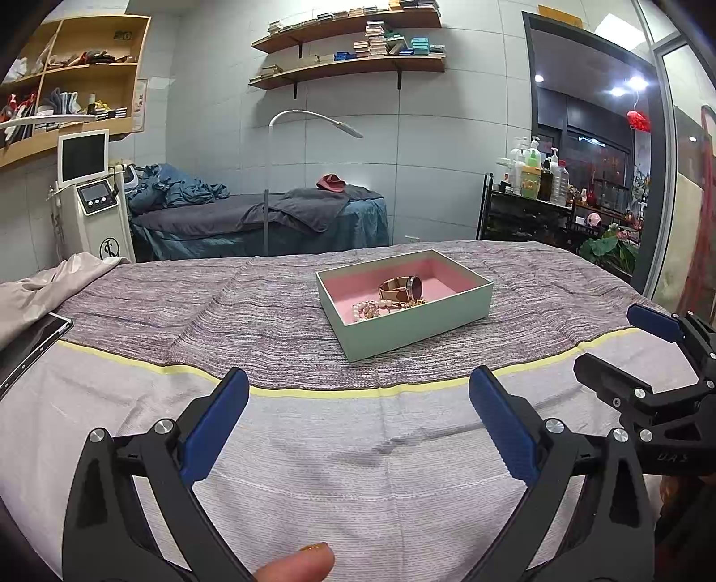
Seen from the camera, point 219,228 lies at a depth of 110cm.
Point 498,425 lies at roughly 8cm from the camera.
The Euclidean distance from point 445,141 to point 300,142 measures 90cm.
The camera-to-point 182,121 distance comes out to 183cm.
